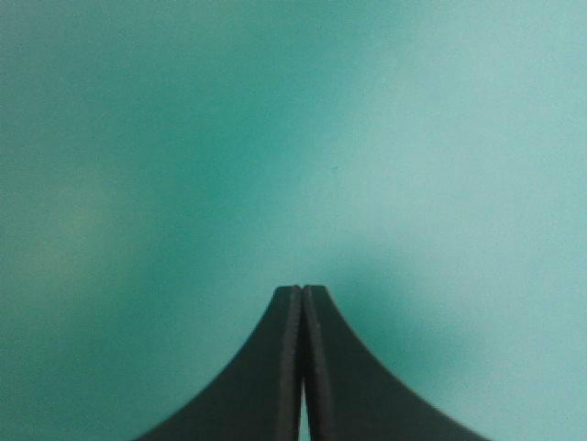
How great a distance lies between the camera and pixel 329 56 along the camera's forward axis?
21.0 centimetres

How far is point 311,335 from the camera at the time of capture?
0.092 metres

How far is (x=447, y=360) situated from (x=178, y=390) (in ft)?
0.390

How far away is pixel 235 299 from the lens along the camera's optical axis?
20.6 centimetres

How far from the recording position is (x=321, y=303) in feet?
0.345

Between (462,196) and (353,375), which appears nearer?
(353,375)

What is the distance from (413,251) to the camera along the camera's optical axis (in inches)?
7.76

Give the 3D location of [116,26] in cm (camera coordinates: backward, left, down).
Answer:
(-22.8, 8.8, -8.6)

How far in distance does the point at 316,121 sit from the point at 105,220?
11.1cm

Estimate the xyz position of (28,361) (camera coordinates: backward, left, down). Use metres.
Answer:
(-0.218, 0.126, 0.077)

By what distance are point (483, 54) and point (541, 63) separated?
0.94 inches

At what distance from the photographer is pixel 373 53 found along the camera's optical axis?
0.207 metres

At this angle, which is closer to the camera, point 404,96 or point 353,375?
point 353,375

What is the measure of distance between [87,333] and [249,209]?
9.7 centimetres

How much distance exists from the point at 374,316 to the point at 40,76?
0.659 ft

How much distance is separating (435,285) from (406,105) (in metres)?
0.080

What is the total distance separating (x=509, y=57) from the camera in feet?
0.650

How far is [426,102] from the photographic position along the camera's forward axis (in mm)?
202

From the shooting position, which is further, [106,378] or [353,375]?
[106,378]

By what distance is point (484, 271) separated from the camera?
193mm

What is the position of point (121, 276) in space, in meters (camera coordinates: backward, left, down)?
(-0.215, 0.081, 0.036)
